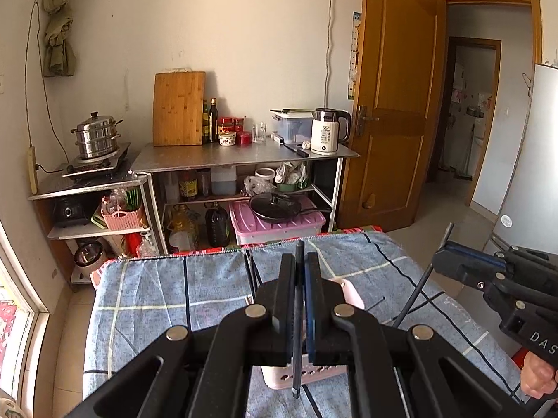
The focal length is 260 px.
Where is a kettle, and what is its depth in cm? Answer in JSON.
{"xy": [325, 140], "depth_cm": 130.1}
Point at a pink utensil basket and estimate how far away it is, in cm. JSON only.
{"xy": [277, 377], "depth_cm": 29.5}
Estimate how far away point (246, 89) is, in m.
1.453
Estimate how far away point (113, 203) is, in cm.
102.0
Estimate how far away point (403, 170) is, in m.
1.758
